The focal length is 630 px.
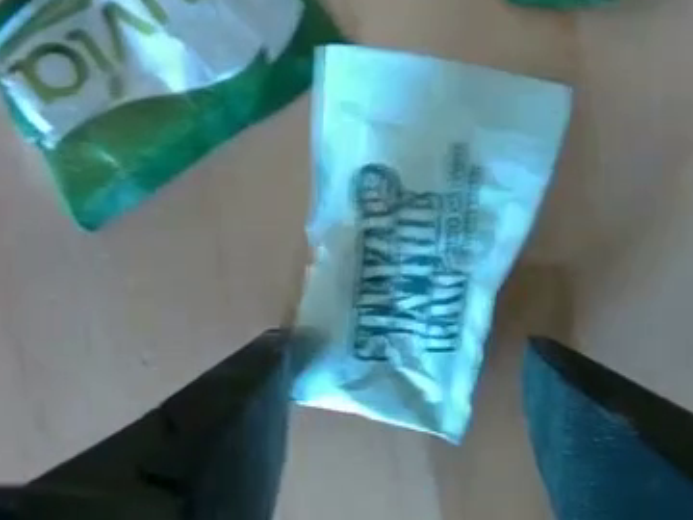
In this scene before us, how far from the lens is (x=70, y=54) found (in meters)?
0.096

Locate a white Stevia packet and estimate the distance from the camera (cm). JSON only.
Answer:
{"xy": [426, 245], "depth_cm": 10.4}

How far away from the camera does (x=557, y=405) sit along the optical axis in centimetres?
9.2

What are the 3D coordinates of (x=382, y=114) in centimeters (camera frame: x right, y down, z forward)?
(0.6, -2.4, 10.1)

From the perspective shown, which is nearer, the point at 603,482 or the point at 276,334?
the point at 603,482

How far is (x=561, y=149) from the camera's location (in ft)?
0.345

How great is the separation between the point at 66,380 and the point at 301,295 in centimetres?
4.4

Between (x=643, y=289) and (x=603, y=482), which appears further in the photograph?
(x=643, y=289)

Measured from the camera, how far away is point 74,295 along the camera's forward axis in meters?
0.107

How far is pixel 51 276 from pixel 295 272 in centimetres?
4.1

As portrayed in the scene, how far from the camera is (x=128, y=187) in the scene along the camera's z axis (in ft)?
0.333

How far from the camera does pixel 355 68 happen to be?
0.100 m

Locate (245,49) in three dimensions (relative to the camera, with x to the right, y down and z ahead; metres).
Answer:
(-0.016, -0.033, 0.097)

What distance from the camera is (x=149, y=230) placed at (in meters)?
0.105

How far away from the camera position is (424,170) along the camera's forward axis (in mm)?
103

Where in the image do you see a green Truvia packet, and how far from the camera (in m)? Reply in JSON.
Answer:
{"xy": [133, 64], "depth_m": 0.097}

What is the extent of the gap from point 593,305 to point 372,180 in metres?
0.046

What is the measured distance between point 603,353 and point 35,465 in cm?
10.4
